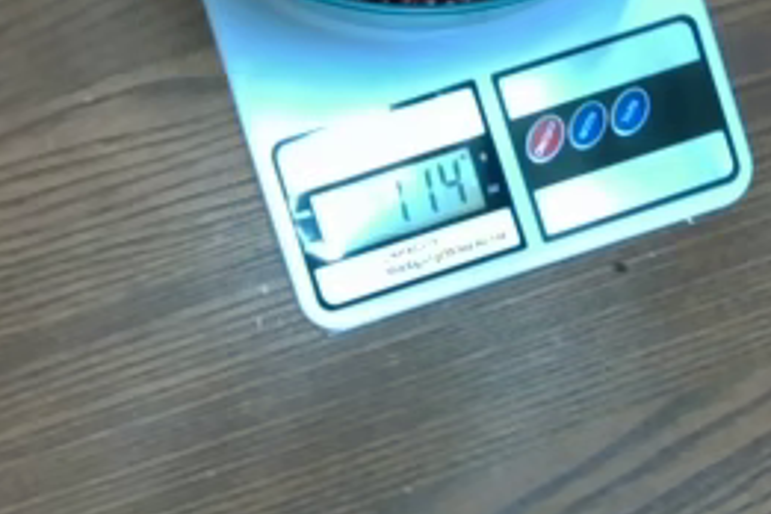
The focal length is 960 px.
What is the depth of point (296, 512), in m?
0.309
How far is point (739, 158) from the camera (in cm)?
30.8
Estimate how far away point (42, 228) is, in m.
0.317
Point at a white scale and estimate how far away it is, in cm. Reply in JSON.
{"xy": [485, 143], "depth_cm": 30.3}
